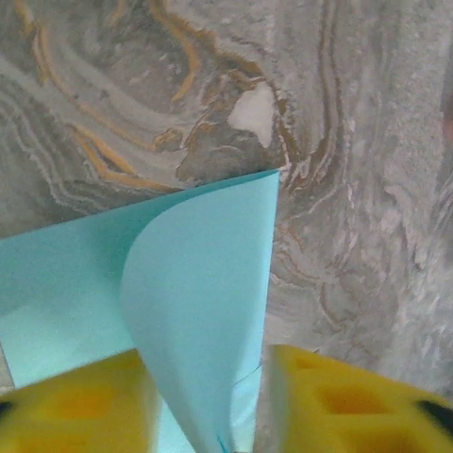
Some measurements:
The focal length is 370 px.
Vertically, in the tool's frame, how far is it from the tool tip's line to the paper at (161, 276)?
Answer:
Up: 0.7 centimeters.
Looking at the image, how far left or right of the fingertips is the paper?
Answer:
Left: 1.6 centimeters.
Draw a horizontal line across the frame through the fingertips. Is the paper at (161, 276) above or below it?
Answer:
Above.
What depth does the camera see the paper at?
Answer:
11.7 centimeters.
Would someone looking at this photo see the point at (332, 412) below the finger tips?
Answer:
Yes.
